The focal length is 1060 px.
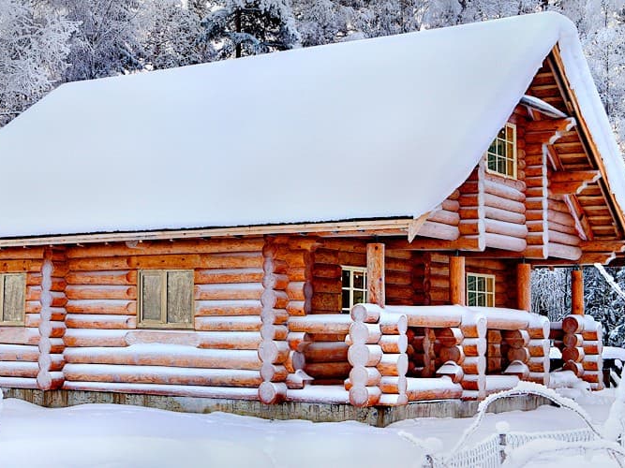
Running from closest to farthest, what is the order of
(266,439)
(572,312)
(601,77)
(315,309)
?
(266,439) < (315,309) < (572,312) < (601,77)

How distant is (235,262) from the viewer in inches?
663

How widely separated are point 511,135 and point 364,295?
158 inches

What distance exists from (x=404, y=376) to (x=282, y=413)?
2.01 meters

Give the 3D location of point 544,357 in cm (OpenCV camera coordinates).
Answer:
(418, 222, 1913)

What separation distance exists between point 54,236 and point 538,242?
856cm

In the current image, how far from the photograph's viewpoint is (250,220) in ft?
52.2

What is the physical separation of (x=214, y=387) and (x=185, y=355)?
0.79 m

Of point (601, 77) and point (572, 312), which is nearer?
point (572, 312)

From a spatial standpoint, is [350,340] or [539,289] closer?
[350,340]

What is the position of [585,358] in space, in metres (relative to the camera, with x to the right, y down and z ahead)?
(5.58, 2.56, 21.81)

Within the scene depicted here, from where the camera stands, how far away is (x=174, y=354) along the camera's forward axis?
56.7 feet

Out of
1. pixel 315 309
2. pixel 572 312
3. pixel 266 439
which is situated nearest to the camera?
pixel 266 439

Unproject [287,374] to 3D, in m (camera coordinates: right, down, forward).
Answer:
(-0.39, 2.16, 16.21)

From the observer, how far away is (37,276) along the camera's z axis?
1925 centimetres

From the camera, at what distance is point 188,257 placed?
1745 centimetres

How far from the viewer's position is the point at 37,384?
18737mm

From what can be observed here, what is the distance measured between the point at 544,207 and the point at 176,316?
22.7 ft

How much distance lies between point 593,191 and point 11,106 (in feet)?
54.8

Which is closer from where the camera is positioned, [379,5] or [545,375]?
[545,375]

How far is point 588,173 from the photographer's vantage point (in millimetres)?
20112

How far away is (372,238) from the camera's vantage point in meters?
17.4

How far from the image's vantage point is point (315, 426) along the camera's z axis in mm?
15178
